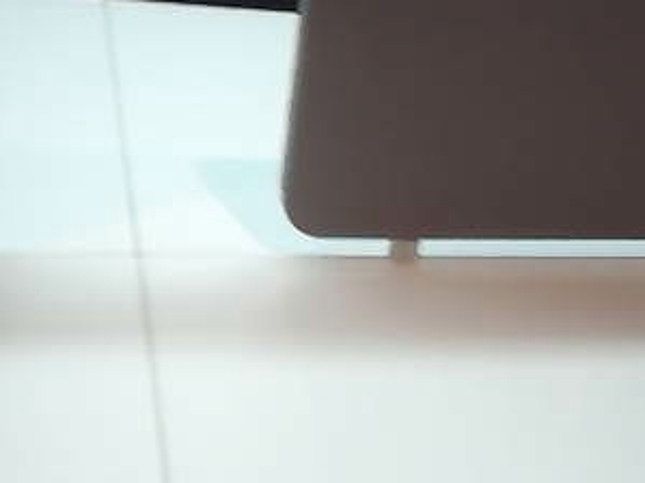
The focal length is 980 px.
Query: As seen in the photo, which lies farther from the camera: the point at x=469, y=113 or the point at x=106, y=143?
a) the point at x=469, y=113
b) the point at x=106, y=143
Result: b
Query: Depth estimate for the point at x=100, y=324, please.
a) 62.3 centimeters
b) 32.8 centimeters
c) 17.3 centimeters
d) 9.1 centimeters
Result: a
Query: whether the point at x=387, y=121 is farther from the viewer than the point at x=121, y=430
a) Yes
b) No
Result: a
